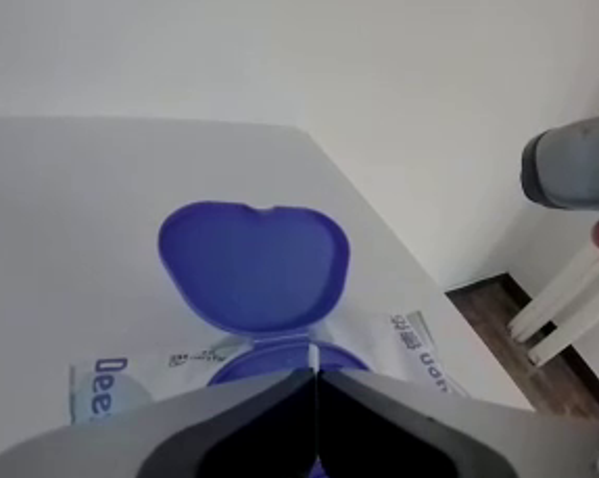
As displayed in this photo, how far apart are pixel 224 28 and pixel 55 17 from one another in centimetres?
20.1

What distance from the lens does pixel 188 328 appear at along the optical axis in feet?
0.63

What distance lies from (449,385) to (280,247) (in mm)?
135

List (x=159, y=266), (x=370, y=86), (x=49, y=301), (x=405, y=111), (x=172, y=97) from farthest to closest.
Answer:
(x=405, y=111)
(x=370, y=86)
(x=172, y=97)
(x=159, y=266)
(x=49, y=301)

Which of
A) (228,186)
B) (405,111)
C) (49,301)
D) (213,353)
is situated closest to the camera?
(213,353)

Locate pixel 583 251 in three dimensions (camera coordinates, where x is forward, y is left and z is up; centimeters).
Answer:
(94.4, -107.4, -6.3)

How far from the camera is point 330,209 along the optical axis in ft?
1.08

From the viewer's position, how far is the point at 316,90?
44.8 cm

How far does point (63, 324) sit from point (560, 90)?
3.680ft

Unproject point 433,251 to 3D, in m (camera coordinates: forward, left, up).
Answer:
(0.953, -0.425, -0.043)

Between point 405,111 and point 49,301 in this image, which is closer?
point 49,301

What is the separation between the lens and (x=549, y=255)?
3.972 feet

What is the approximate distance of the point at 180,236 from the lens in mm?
150

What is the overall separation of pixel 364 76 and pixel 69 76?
1.371ft

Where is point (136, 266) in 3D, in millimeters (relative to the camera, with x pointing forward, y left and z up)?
(214, 118, -21)

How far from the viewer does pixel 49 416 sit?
0.13m

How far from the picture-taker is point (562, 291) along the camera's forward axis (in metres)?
1.02

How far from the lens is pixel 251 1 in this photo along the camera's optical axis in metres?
0.33

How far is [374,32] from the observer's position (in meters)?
0.41

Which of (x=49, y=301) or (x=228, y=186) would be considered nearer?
(x=49, y=301)

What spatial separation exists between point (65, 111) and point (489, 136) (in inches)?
33.89

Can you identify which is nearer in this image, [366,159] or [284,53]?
[284,53]

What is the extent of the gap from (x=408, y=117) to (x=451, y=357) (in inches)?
18.78
